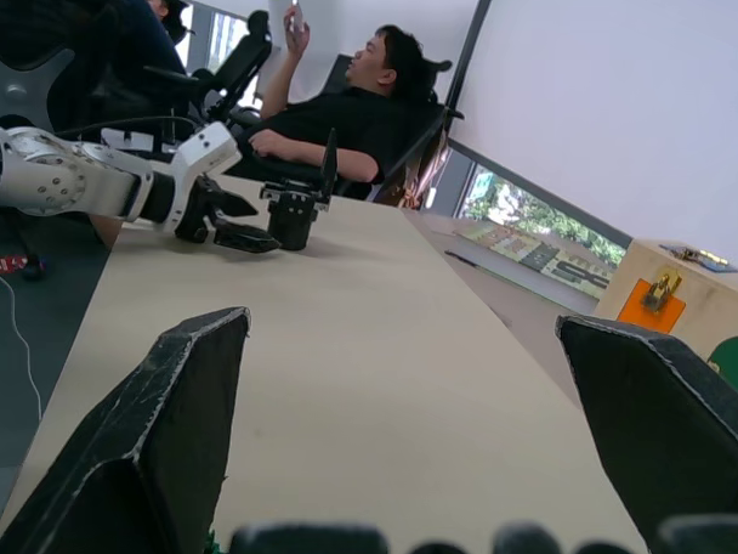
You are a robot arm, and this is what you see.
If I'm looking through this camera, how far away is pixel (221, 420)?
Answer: 8.5 cm.
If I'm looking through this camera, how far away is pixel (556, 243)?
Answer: 87.2 cm.
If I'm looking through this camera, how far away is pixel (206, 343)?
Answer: 8.0 cm.
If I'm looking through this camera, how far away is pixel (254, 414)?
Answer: 30.3 cm.
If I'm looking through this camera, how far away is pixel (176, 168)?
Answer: 45.8 cm.
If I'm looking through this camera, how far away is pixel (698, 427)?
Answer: 6.4 cm.
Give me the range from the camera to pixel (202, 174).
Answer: 46.3 cm.
